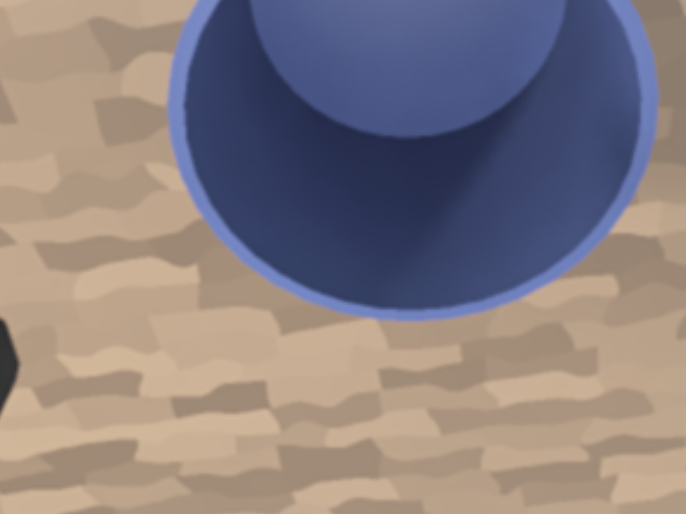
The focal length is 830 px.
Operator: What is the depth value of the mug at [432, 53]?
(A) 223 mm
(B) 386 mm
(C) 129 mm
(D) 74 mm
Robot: (A) 223 mm
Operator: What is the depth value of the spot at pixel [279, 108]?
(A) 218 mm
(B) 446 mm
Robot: (A) 218 mm
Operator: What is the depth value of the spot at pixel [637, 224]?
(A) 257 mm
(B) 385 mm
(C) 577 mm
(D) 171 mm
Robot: (A) 257 mm
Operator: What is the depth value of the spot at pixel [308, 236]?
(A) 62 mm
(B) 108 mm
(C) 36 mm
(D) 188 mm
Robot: (D) 188 mm
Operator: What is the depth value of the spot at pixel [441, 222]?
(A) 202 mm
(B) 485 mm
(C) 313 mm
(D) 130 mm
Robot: (A) 202 mm
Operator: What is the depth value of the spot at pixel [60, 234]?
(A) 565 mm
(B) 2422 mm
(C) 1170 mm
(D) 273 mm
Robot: (D) 273 mm
